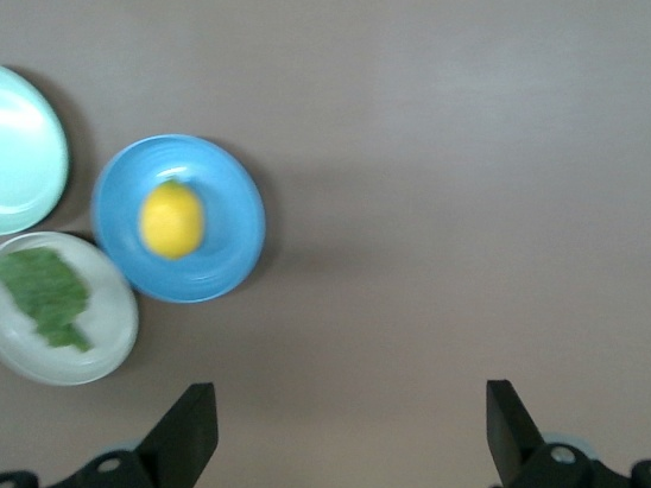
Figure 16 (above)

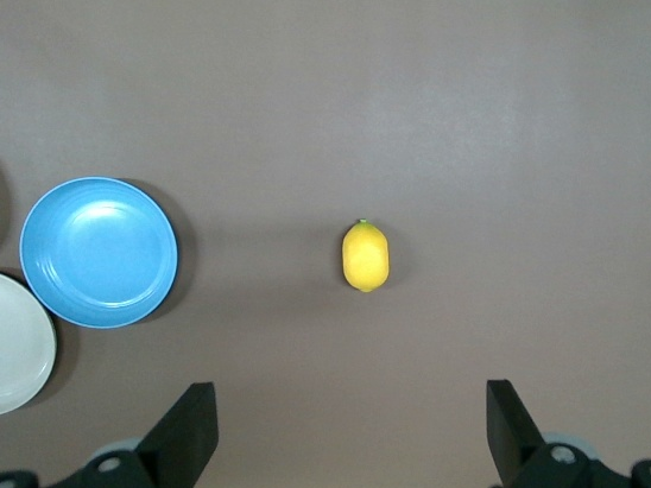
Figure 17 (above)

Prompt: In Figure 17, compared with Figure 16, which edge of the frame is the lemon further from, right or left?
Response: Left

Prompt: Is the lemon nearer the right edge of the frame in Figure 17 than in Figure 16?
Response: Yes

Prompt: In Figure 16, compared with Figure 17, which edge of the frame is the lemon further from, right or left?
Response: Right

